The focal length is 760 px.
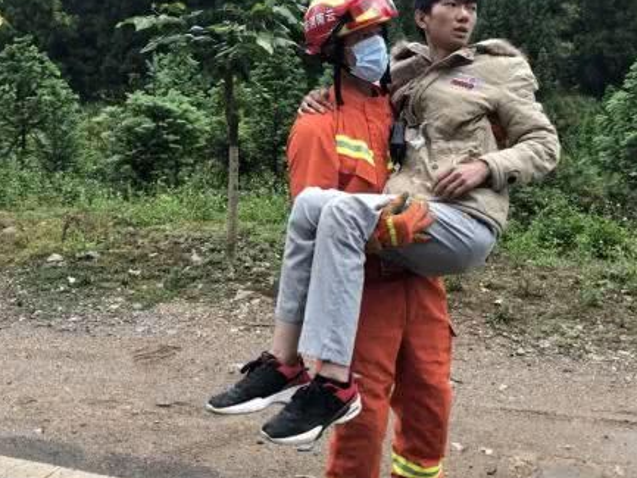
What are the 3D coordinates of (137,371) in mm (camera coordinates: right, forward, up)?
(-1144, 4985, -837)

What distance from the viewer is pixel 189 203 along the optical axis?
1087 cm

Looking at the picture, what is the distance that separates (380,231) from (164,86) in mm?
18998

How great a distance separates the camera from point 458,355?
5192 millimetres

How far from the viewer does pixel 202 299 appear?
6396mm

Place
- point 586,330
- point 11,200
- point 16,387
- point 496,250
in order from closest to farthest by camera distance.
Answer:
point 16,387 < point 586,330 < point 496,250 < point 11,200

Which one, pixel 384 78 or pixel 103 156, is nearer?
pixel 384 78

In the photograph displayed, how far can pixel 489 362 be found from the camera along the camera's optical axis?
5.08 metres

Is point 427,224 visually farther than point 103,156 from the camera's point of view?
No

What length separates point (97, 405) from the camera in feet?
14.4

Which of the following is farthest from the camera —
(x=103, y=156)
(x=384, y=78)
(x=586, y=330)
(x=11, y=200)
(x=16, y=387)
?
(x=103, y=156)

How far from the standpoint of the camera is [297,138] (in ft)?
7.92

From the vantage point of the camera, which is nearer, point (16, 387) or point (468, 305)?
point (16, 387)

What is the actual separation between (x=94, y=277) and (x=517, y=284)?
3.72 m

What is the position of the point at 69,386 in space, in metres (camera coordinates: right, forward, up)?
(-1.48, 4.71, -0.87)

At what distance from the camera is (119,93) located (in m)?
43.2

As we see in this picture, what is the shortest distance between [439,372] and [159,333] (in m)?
3.50

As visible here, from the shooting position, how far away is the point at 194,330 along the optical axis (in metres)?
5.76

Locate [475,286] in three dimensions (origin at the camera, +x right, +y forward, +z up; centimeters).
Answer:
(136, 655, -41)

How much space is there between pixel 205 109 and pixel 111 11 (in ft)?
93.9

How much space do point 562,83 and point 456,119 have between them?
176 ft

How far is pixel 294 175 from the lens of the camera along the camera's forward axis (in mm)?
2425

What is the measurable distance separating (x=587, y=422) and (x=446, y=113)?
2.45 m
